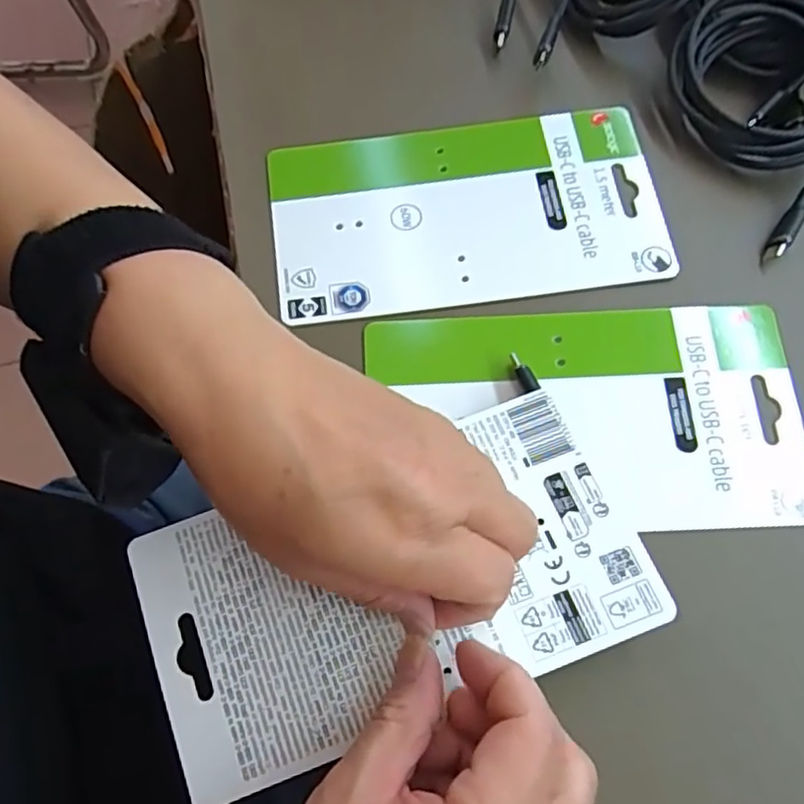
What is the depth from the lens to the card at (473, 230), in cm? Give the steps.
Edge pixels: (273, 241), (657, 191)
Real size across the view ≈ 18.2 cm
Size in pixels = √((657 − 273)² + (241 − 191)²) = 387 px
Focal length ≈ 640 px
Depth = focal length × real size ÷ size in pixels = 640 × 18.2 ÷ 387 = 30.1 cm
